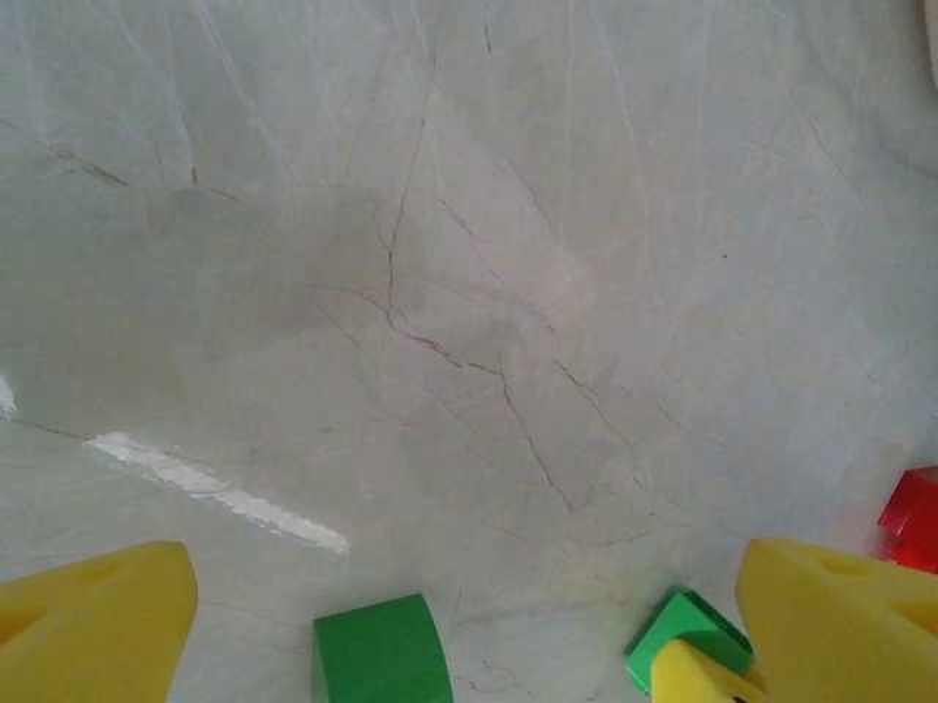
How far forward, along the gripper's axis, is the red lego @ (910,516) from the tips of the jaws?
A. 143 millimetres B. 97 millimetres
A
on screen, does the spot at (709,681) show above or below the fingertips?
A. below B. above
A
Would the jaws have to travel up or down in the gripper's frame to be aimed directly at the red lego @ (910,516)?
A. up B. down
B
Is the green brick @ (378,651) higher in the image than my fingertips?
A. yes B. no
B
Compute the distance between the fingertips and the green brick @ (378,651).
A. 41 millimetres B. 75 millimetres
B
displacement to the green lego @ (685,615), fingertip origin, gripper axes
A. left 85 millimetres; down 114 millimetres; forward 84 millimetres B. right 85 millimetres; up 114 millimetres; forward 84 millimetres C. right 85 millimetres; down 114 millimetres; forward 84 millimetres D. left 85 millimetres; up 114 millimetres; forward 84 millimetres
C
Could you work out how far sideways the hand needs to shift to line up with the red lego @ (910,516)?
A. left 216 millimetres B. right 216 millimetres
B
